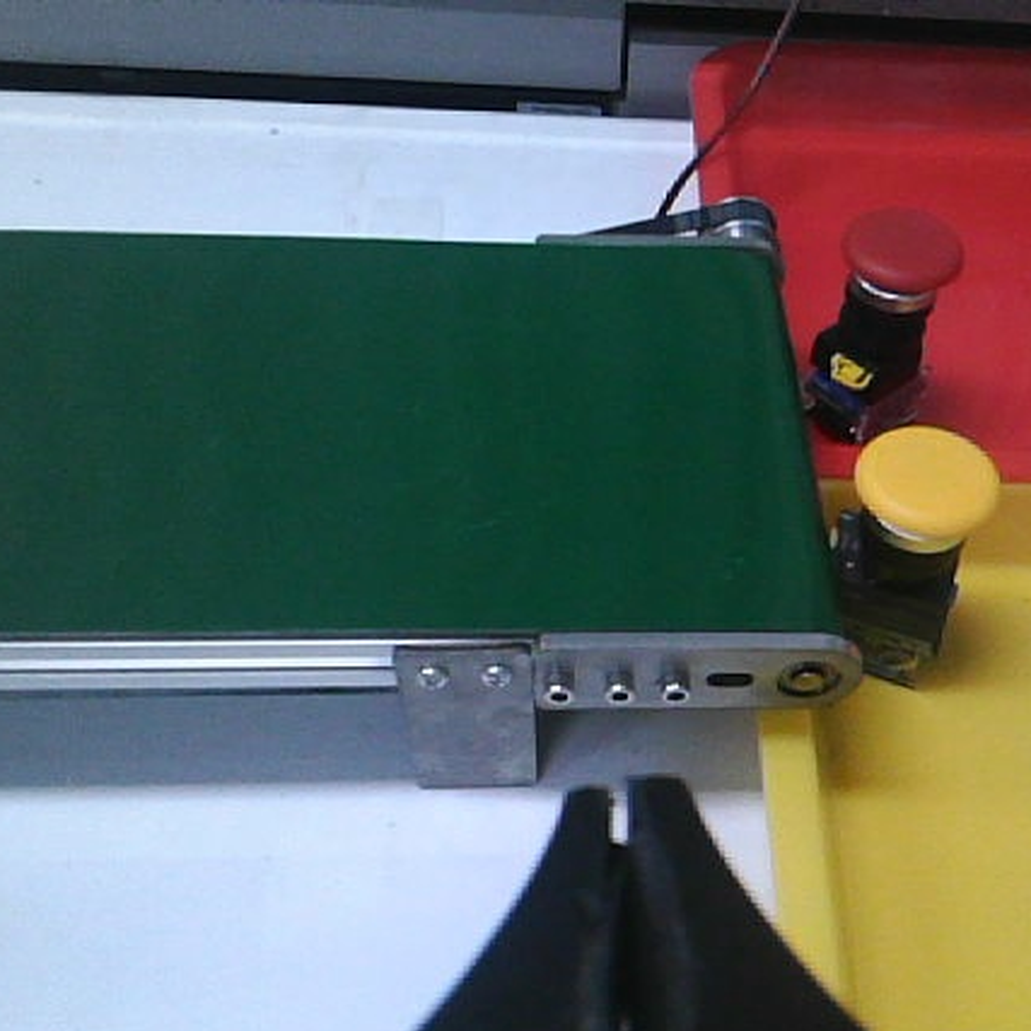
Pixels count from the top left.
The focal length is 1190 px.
> Could a parallel gripper set to 2 centimeters close around the red button at pixel (904, 252)? Reply YES or NO.
NO
> Teleop here, how wide is the yellow cap at pixel (925, 481) so I can set the jaws?
3.6 centimeters
> Which object has the greater depth, the red button at pixel (904, 252) or the yellow cap at pixel (925, 481)?
the red button
